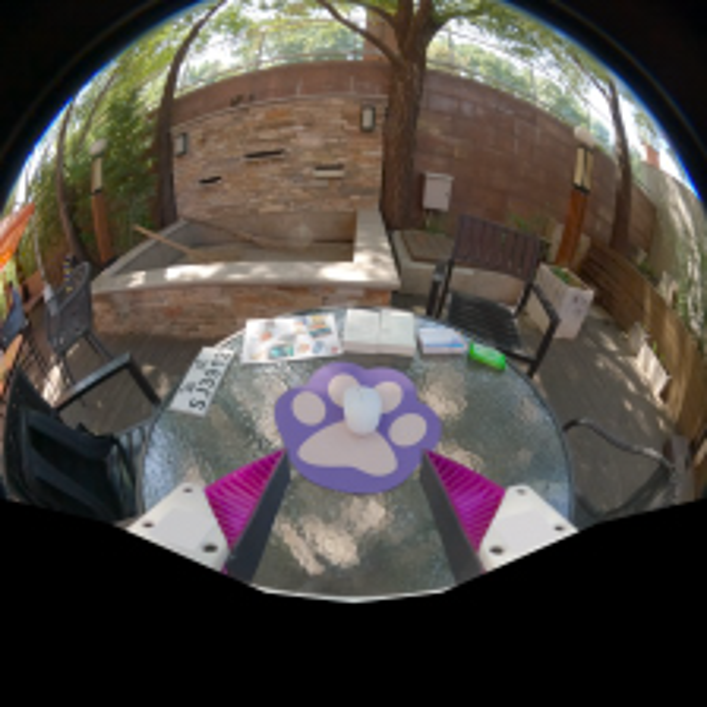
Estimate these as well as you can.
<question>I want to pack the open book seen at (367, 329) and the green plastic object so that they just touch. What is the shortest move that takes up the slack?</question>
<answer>About 0.123 metres</answer>
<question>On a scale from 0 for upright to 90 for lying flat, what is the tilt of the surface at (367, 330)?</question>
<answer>About 89 deg</answer>
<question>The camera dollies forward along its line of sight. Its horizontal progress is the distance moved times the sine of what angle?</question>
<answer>About 47 deg</answer>
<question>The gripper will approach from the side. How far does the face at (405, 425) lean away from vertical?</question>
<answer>About 87 deg</answer>
